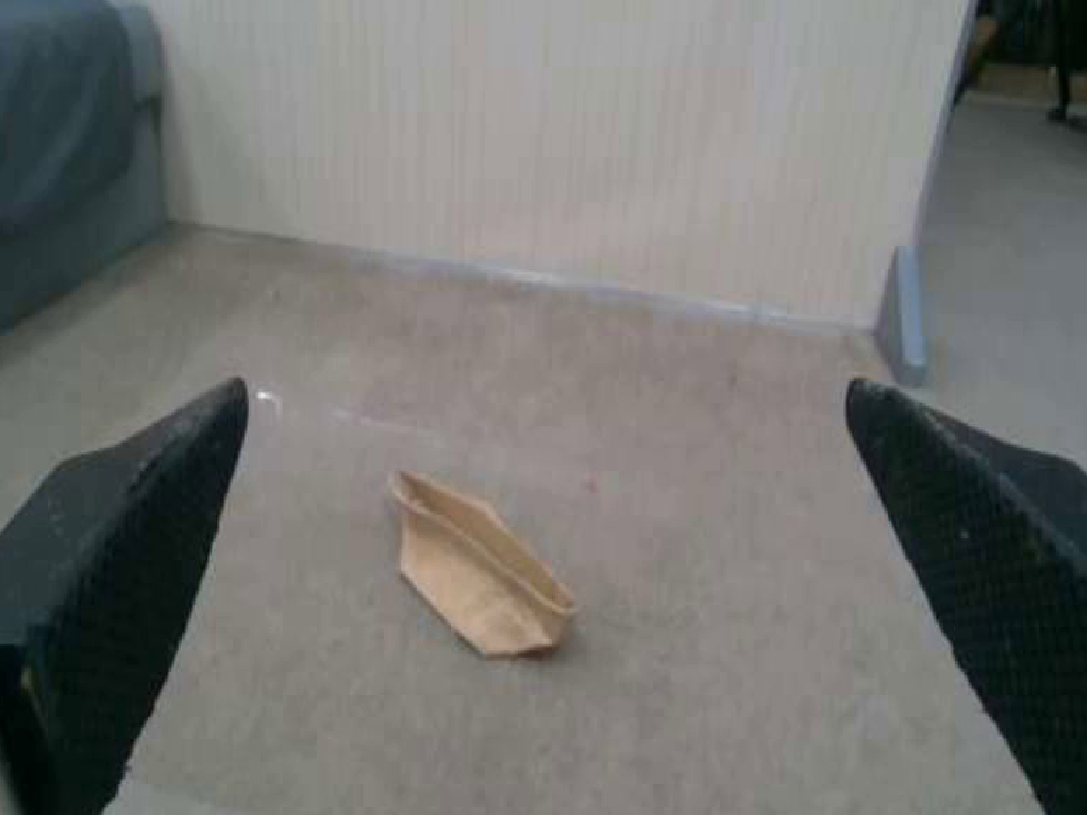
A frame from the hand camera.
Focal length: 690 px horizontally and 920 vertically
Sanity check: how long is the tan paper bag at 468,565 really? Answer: It comes to about 20.5 centimetres.
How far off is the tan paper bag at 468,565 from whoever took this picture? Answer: I'd say 59.3 centimetres.
